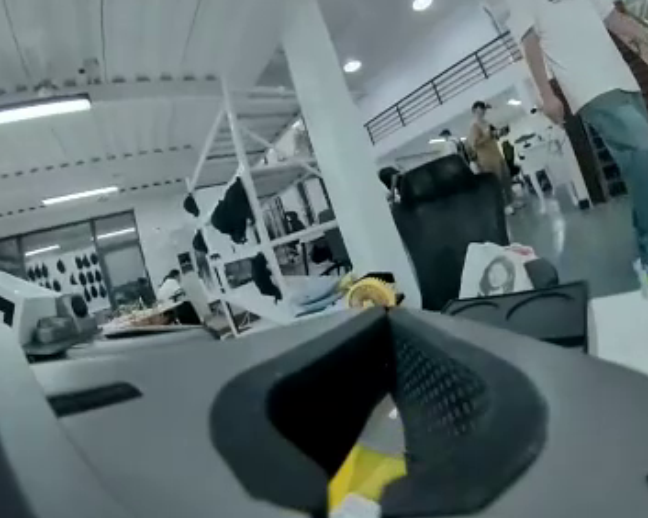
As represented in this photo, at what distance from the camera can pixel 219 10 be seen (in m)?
1.66

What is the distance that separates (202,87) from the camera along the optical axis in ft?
8.49

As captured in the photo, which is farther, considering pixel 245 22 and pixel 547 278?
pixel 245 22

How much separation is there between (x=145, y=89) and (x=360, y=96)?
6950 mm

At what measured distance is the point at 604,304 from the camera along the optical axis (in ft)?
0.94

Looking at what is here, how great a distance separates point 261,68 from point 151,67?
1088 mm

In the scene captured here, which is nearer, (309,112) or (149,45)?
(309,112)

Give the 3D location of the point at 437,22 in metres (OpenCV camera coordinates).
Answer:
(2.850, -6.269, 5.212)

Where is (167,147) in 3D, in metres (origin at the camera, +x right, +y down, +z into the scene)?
(-2.471, -1.536, 3.936)

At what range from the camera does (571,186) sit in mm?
1933

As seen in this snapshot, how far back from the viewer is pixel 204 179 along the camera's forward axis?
2.79m

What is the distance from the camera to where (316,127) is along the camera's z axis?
154.6cm

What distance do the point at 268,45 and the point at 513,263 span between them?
2.39 metres

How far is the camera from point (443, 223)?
3.697ft

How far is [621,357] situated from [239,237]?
5.693ft

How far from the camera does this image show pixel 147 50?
6.189ft

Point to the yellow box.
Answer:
(362, 472)

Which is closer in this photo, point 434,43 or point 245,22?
point 245,22
